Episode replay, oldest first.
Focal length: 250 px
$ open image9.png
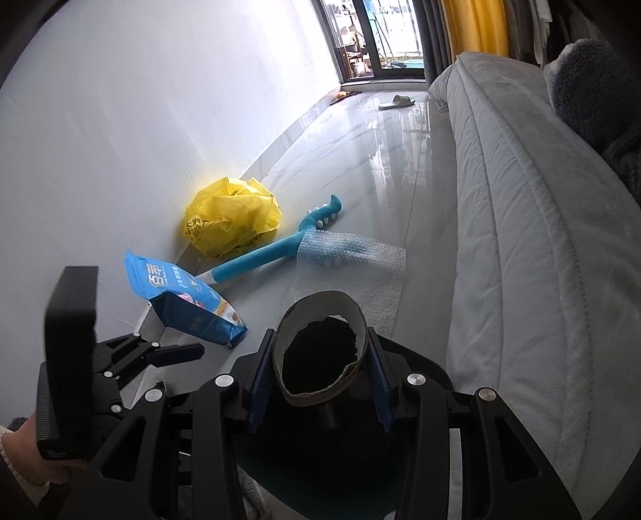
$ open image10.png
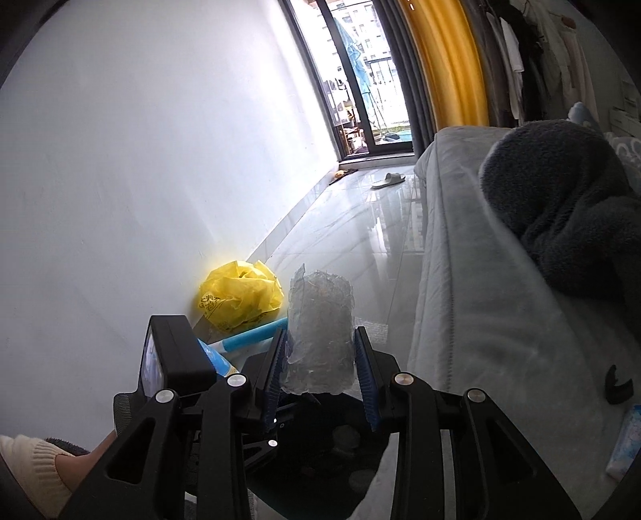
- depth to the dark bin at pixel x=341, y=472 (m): 0.423
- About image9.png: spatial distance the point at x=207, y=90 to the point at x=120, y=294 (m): 0.808
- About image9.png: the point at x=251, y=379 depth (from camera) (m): 0.078
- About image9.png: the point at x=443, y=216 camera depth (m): 0.672
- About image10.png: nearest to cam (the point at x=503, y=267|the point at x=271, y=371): point at x=271, y=371
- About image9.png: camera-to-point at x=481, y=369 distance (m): 0.145
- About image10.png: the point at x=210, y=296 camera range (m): 0.885
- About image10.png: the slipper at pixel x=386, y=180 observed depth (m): 1.602
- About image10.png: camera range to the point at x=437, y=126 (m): 1.337
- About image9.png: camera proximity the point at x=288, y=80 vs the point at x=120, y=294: point at x=120, y=294
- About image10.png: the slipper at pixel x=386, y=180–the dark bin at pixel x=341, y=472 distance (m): 1.661
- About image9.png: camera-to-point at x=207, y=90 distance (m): 0.693
